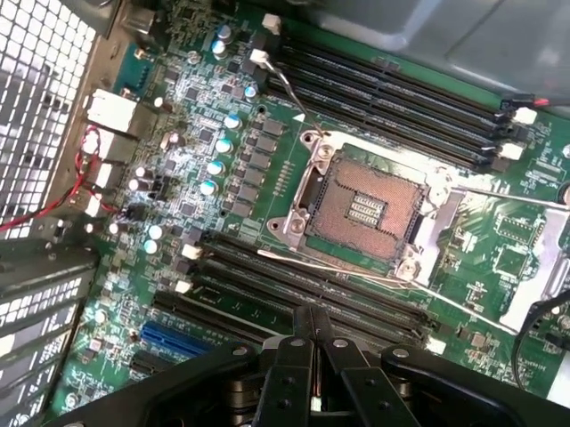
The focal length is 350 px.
* **line length the spot at column 148, row 275 to the bare processor socket near column 365, row 205:** 14.1 cm
* **the spot at column 192, row 295 / the spot at column 378, row 17 distance:** 18.8 cm
* **camera depth of the bare processor socket near column 365, row 205:** 20.8 cm
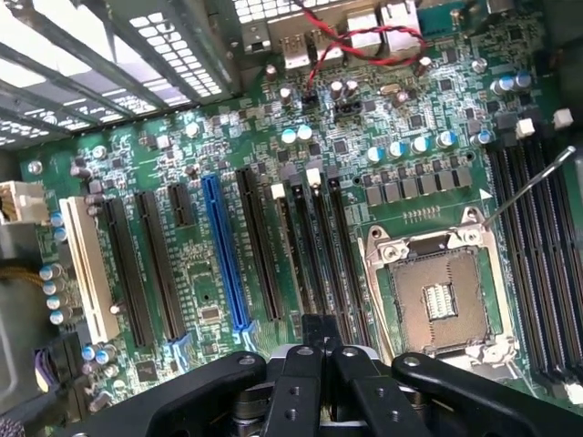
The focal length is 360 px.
* **line length the bare processor socket near column 441, row 295 to the spot at column 312, row 371:** 14.1 cm
* **the spot at column 17, row 295 / the spot at column 426, row 167 distance:** 24.9 cm
* **camera depth of the spot at column 426, row 167:** 20.8 cm
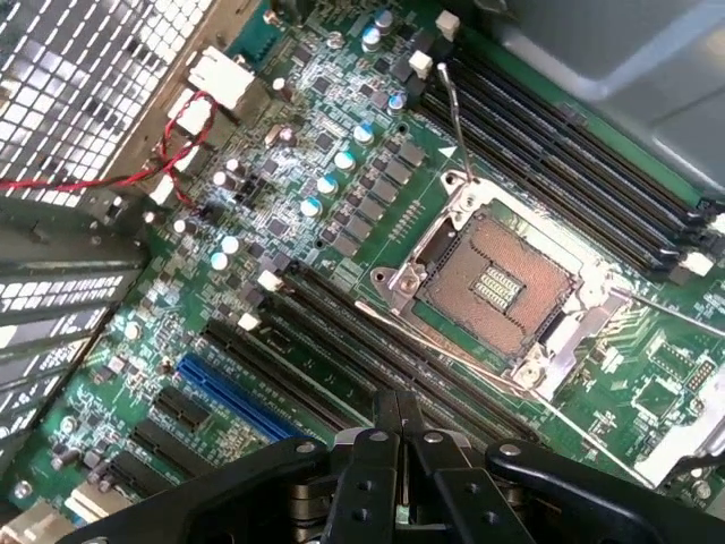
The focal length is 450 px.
* **line length the CPU socket near column 493, row 278 to the spot at column 509, row 245:** 1.7 cm
* **the spot at column 309, row 520 / the spot at column 459, row 20 distance:** 21.2 cm
* **camera depth of the spot at column 509, row 245:** 20.7 cm
